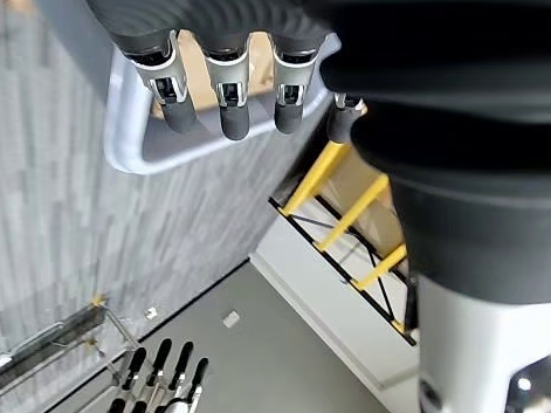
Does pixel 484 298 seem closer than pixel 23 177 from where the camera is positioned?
Yes

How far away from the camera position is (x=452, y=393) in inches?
3.34

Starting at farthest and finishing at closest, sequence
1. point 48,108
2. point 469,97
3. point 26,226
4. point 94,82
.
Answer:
1. point 26,226
2. point 48,108
3. point 94,82
4. point 469,97

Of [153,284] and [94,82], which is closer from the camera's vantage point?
[94,82]

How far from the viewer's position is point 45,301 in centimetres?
136.0

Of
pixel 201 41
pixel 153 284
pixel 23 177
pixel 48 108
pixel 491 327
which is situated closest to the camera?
pixel 491 327

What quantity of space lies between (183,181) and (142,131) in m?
1.22

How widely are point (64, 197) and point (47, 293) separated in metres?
0.52

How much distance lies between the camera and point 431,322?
83 mm

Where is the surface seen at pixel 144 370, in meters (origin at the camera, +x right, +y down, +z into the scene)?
(-0.134, 0.168, 0.368)

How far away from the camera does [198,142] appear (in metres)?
0.44

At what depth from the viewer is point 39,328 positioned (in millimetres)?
1473

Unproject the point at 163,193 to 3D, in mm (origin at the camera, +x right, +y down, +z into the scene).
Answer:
(-458, -52, 1464)

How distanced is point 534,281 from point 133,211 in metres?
1.46

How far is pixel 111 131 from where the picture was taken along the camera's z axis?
32.2 cm

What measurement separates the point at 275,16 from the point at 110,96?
0.27 meters

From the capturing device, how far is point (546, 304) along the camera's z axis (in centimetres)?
6.7

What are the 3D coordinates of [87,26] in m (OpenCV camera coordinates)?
(-0.173, -0.166, 0.329)

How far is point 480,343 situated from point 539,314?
1.3 cm

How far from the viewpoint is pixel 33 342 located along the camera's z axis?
4.952ft

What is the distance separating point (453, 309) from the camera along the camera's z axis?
0.249ft

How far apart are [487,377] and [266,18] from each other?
0.09 metres

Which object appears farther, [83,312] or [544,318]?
[83,312]
